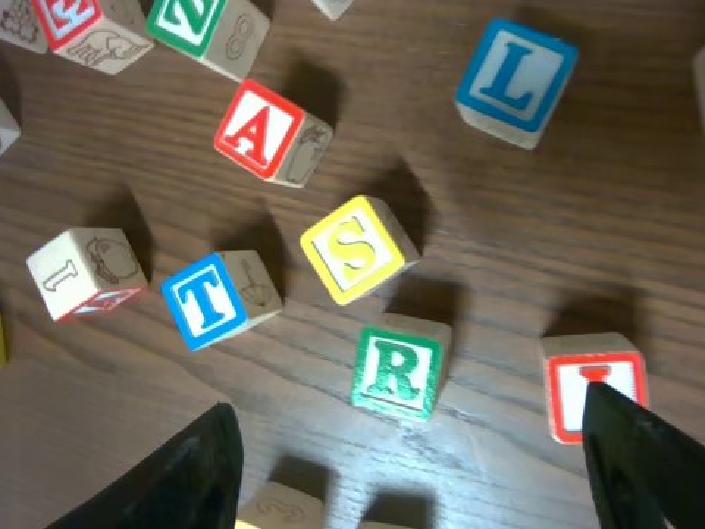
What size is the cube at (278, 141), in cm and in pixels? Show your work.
Real span ≈ 3.8 cm
Edges: (228, 112), (316, 164)
Span in the image = √((316 - 228)² + (164 - 112)²) = 102 px
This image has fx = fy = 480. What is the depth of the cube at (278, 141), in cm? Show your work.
Distance from the camera = focal length × real span / span in the image = 480 × 3.8 / 102 = 17.9 cm
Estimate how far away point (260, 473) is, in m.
0.218
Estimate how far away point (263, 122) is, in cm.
17.6
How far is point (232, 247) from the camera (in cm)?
21.5
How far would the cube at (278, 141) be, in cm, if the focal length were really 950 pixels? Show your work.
Distance from the camera = focal length × real span / span in the image = 950 × 3.8 / 102 = 35.4 cm
